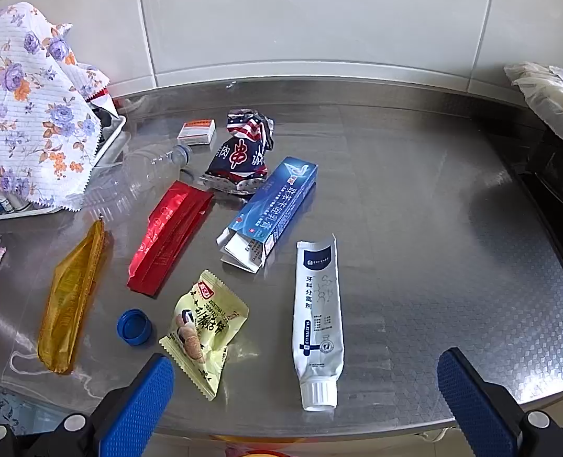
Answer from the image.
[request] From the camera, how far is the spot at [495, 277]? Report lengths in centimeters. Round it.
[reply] 28
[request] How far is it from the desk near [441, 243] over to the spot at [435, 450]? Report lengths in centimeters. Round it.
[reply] 79
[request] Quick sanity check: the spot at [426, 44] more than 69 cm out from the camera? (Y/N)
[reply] N
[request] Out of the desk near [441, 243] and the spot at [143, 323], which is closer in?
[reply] spot at [143, 323]
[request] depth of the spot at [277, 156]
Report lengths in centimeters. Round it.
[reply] 43
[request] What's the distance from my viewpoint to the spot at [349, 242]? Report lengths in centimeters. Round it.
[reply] 32
